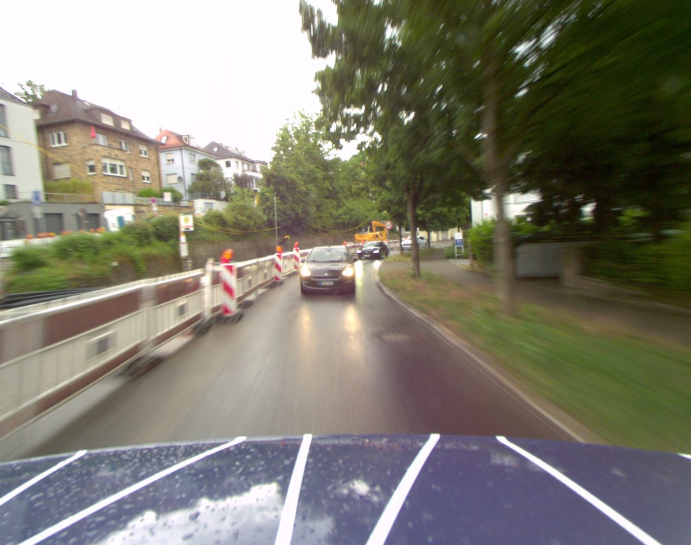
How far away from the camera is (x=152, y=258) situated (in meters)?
19.4

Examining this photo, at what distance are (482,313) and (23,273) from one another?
15.2 m

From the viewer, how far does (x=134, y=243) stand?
18631mm

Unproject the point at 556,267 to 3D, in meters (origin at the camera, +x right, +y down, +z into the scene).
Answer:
(6.46, -0.19, 12.57)

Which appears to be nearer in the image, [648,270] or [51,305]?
[648,270]

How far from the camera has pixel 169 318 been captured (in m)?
5.44

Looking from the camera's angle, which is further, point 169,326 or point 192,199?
point 192,199

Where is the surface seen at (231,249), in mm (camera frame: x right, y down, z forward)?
(-9308, -1804, 28946)

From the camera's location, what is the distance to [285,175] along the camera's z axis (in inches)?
1456

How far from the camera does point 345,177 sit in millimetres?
59644

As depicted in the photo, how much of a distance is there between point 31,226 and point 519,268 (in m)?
29.4

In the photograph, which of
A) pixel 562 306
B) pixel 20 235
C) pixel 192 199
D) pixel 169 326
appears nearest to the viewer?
pixel 169 326

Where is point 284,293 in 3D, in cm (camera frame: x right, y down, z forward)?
(-214, 70, 1230)

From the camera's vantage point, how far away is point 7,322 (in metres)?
9.96

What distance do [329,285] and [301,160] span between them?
117 ft

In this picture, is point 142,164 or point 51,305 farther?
point 142,164

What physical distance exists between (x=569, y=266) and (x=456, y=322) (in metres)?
4.77

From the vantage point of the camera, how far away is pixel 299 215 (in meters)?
39.5

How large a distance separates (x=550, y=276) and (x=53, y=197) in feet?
121

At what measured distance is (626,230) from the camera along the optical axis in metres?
13.7

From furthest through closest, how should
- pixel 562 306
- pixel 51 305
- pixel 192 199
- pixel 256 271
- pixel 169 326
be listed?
pixel 192 199, pixel 51 305, pixel 256 271, pixel 562 306, pixel 169 326

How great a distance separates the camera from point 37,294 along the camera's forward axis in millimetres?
12311

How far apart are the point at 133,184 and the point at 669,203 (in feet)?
145
